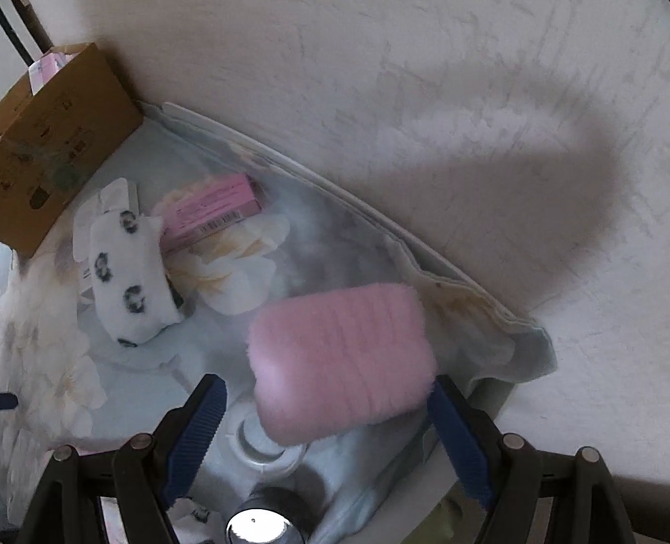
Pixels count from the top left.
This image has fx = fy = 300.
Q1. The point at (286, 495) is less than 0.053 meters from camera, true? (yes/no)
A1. no

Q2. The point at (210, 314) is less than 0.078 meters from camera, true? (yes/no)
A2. no

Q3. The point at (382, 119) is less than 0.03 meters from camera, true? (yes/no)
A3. no

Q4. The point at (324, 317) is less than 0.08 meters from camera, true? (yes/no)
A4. no

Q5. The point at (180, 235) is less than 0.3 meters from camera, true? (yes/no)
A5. yes

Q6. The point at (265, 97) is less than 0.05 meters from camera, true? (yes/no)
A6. no

